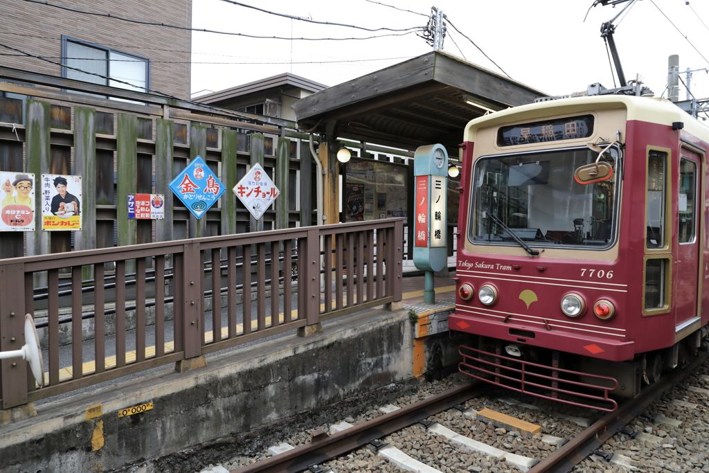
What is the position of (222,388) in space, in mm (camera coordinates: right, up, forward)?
(-1107, -1279, 3947)

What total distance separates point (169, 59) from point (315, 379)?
12.0m

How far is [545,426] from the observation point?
4.77m

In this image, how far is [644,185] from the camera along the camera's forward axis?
14.2 feet

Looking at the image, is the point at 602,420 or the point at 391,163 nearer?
the point at 602,420

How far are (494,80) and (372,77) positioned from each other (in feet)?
5.56

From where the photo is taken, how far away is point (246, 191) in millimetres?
6770

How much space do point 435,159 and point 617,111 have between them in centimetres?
226

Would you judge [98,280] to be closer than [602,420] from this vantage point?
Yes

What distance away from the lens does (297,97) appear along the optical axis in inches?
560

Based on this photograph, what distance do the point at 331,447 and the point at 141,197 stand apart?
12.8ft

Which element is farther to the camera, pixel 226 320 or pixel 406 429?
pixel 226 320

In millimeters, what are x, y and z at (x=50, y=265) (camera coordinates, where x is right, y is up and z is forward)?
(-2025, -194, 3129)

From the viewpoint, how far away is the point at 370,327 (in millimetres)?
5238

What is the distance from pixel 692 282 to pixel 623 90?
2.29 m

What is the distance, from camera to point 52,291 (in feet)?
10.5

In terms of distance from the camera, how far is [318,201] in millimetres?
7551

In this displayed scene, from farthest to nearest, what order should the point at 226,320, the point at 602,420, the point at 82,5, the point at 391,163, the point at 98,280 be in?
the point at 82,5 > the point at 391,163 > the point at 226,320 > the point at 602,420 > the point at 98,280

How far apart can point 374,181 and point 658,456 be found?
19.6 feet

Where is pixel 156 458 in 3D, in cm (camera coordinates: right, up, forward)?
(-149, -167, 353)

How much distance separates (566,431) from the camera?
4.68 metres

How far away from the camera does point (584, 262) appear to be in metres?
4.47

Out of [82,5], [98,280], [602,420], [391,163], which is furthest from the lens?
[82,5]
